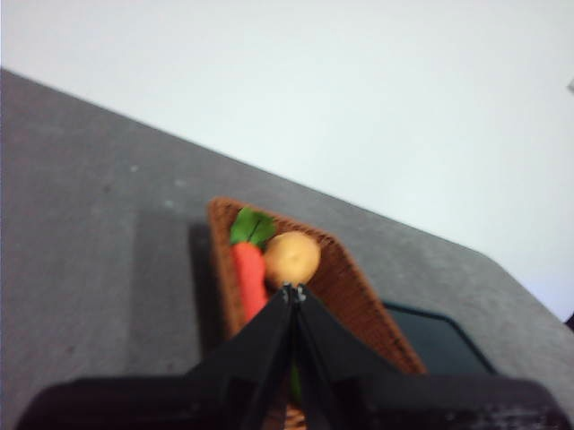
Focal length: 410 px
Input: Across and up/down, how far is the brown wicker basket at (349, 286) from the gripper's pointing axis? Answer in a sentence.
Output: It's 2.6 inches to the right and 6.9 inches down in the gripper's frame.
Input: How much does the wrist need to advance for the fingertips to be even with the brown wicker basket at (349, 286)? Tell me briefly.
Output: About 12.1 inches, forward only.
